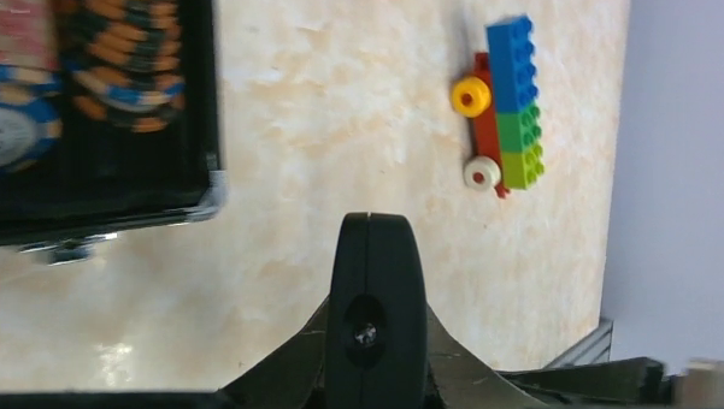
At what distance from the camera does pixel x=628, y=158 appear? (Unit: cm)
83.1
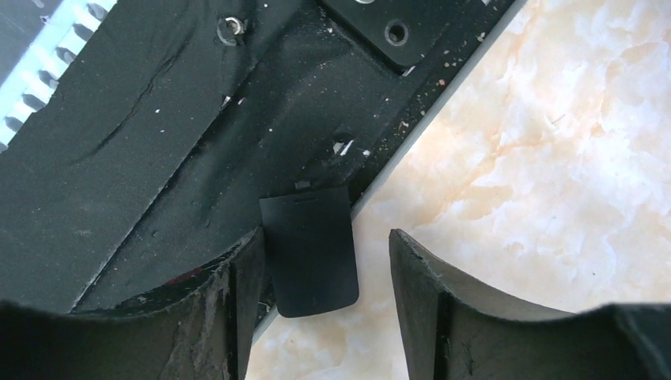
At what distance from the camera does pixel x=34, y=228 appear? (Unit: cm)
13.3
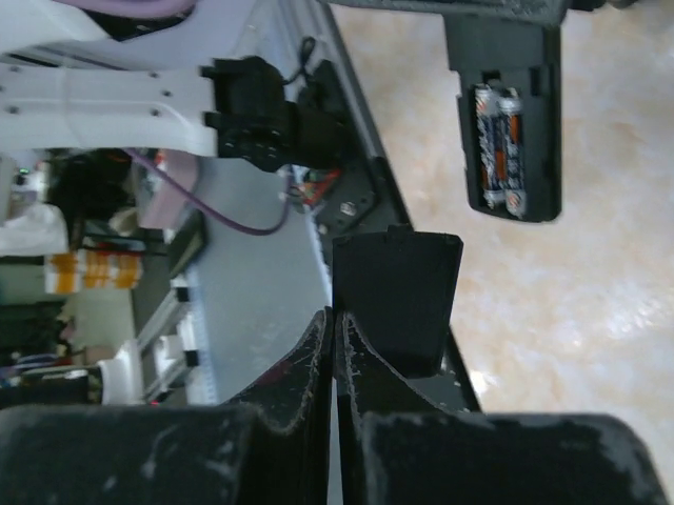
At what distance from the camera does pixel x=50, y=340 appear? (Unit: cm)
465.3
